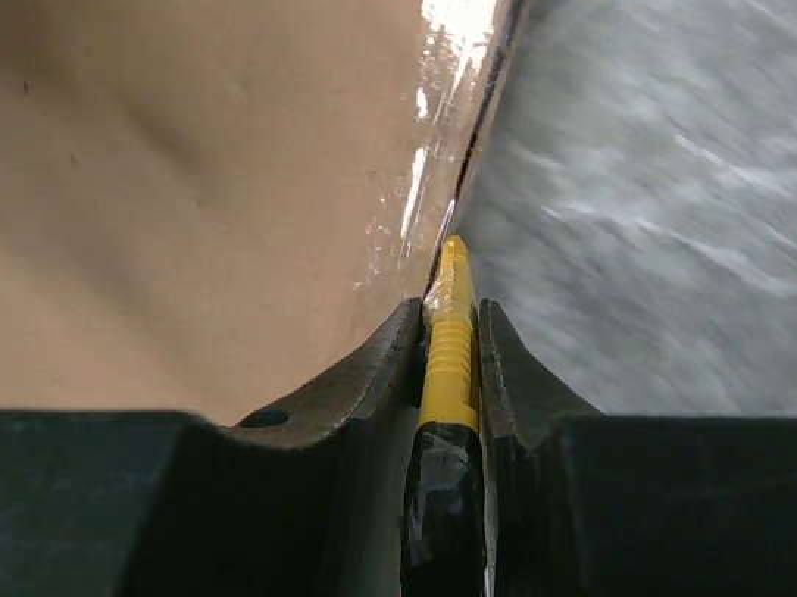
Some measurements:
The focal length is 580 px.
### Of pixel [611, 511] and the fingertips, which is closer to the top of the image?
The fingertips.

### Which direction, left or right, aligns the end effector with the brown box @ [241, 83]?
Left.

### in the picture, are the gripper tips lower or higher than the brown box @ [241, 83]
Lower.

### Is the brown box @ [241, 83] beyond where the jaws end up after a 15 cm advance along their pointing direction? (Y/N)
N.

